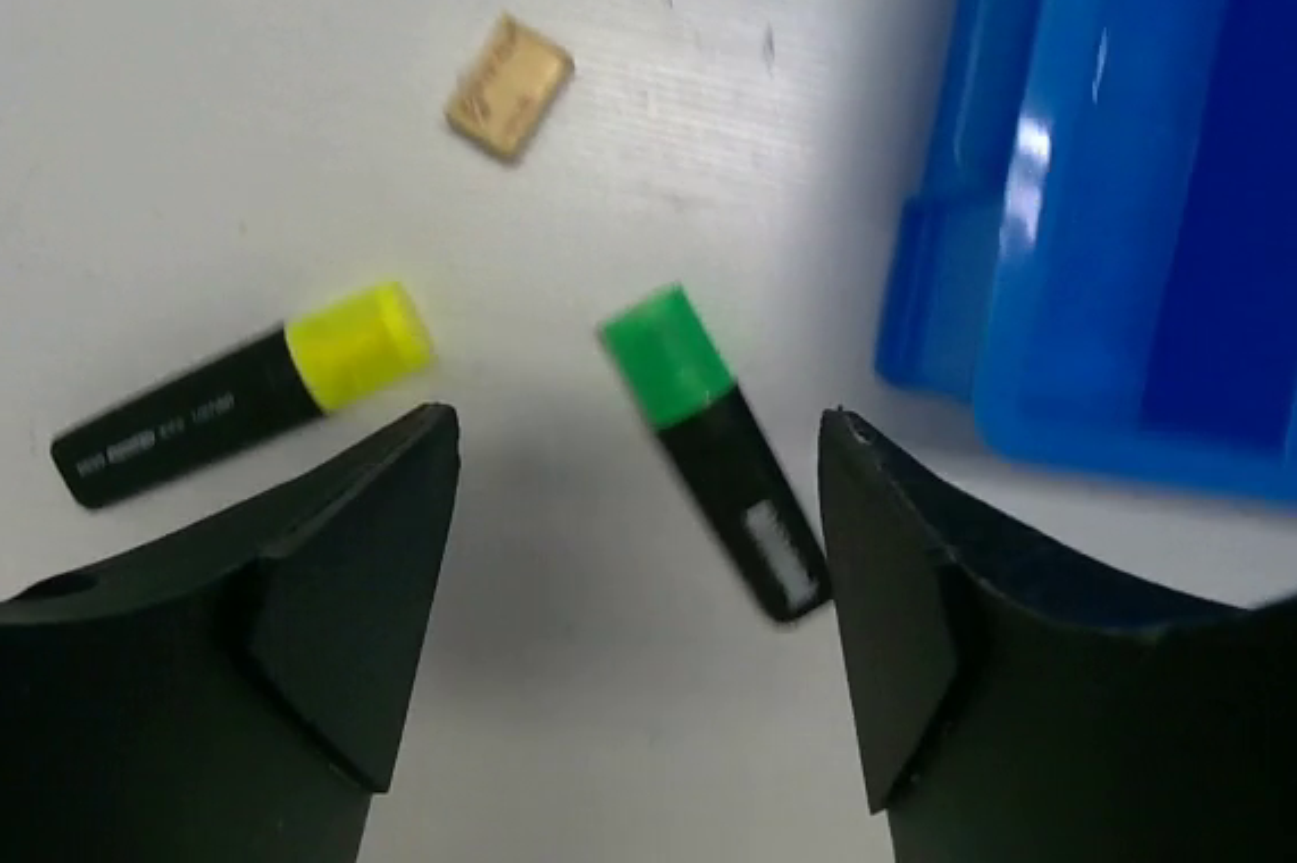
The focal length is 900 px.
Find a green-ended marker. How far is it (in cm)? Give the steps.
Pixel: (696, 409)
Edges: (636, 305), (812, 610)
Size in the image = √((812 - 636)² + (610 - 305)²) = 352 px
Physical size ≈ 10.4 cm
Distance from the camera = focal length · physical size / size in the image = 900 · 10.4 / 352 = 26.6 cm
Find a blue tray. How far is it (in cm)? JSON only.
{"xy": [1150, 271], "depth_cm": 26.8}
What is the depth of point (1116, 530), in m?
0.278
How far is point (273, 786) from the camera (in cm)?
8.3
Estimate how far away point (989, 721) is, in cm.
7.0
